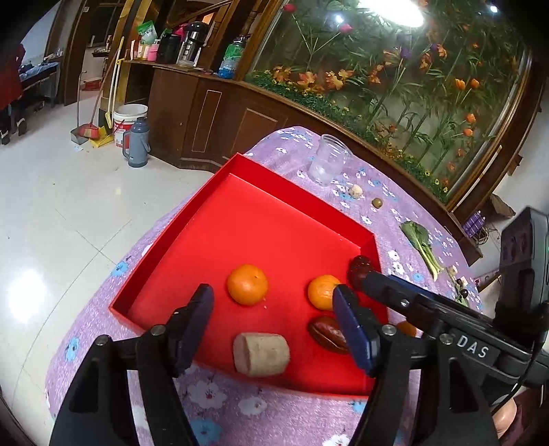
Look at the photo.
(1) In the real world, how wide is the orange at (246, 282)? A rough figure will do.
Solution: 3cm.
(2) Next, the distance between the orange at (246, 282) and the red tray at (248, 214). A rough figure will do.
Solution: 11cm.
